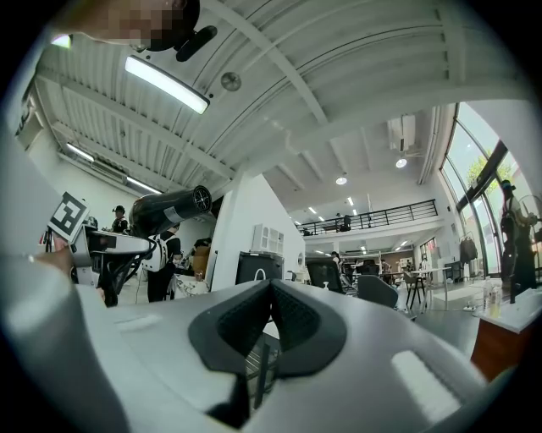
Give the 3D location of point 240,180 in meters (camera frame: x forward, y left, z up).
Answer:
(2.039, 0.517, 0.593)

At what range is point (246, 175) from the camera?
6.881ft

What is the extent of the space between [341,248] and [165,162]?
802.8 cm

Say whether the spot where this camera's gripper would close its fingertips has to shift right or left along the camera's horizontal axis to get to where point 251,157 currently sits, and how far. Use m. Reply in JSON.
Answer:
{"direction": "left", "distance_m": 0.345}

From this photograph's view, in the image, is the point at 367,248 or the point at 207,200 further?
the point at 367,248

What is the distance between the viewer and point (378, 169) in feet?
17.301

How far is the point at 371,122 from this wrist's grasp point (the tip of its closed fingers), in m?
1.765

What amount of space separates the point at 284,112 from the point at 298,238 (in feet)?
13.762

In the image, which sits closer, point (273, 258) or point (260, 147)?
point (273, 258)

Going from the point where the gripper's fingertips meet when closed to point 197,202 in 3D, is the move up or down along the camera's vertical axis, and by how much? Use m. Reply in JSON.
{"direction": "up", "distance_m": 0.077}

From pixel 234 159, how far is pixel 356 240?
6.216 meters

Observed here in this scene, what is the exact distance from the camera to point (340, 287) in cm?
112.6

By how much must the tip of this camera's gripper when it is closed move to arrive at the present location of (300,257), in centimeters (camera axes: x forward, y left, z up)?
(458.5, -110.6, -152.1)

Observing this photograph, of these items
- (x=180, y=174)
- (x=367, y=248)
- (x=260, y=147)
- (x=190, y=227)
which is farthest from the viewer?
(x=367, y=248)

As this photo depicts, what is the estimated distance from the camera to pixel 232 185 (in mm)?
2515

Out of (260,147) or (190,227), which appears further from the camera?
(190,227)

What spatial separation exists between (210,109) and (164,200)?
179.6 centimetres

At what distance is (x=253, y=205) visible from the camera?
3341 millimetres

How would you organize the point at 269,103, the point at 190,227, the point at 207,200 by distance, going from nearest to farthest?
the point at 207,200 < the point at 269,103 < the point at 190,227

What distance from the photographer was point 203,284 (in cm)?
152.8

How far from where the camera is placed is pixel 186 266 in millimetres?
2265

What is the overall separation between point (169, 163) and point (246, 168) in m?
1.887

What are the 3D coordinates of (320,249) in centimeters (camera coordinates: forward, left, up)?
(668.4, -271.0, -185.4)

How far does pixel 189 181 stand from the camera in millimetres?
2882

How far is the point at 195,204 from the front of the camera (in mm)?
202

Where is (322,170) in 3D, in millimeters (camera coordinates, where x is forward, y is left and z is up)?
(6351, -2712, 2460)

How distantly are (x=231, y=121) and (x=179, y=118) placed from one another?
830 mm
